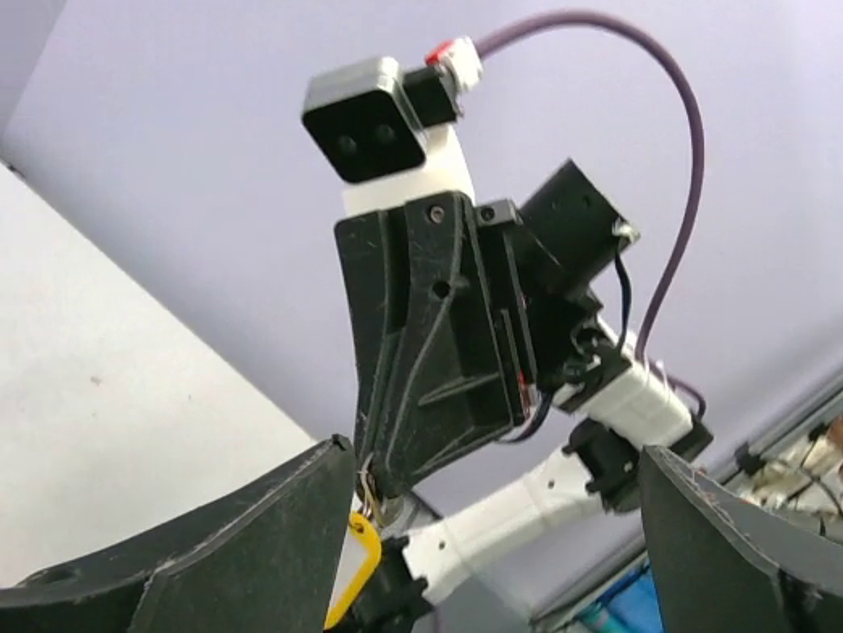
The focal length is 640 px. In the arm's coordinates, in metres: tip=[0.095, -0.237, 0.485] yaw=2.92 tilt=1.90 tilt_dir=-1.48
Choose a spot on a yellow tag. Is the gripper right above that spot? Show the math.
Yellow tag: at (360, 561)
Spot straight below the gripper: below the picture
Offset right in the picture ≈ 0.006 m
Offset up in the picture ≈ 0.024 m
Picture right, in the arm's axes = (cos(yaw), sin(yaw)) = (cos(2.92), sin(2.92)) = (-0.976, 0.220)
Picture up, in the arm's axes = (-sin(yaw), cos(yaw)) = (-0.220, -0.976)
Move = offset right × picture right + offset up × picture up = 0.006 × (-0.976, 0.220) + 0.024 × (-0.220, -0.976) = (-0.011, -0.022) m
Goal = tip + move = (0.095, -0.237) + (-0.011, -0.022) = (0.084, -0.259) m
Length of the move = √((-0.011)² + (-0.022)²) = 0.025 m
Lined up (within 0.02 m)? 0.025 ≥ 0.02, so no
